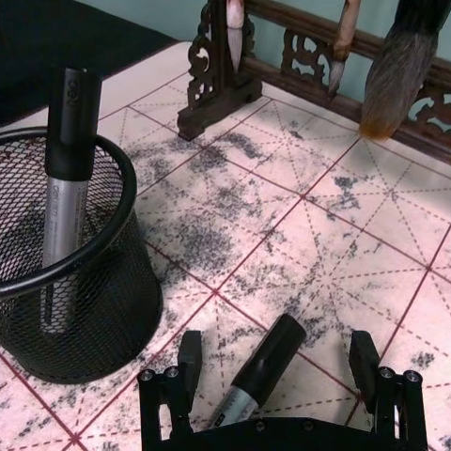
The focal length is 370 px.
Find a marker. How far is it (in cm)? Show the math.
Location: (254, 384)
Opposite edges: (242, 367), (274, 387)
Span in pixels = sqrt((274 - 242)^2 + (387 - 367)^2) = 38 px
Real span ≈ 1.9 cm
Depth = focal length * real span / span in pixels = 370 * 1.9 / 38 = 18.5 cm
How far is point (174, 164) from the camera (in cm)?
30.0
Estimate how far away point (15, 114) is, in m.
0.335
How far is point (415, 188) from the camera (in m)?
0.294
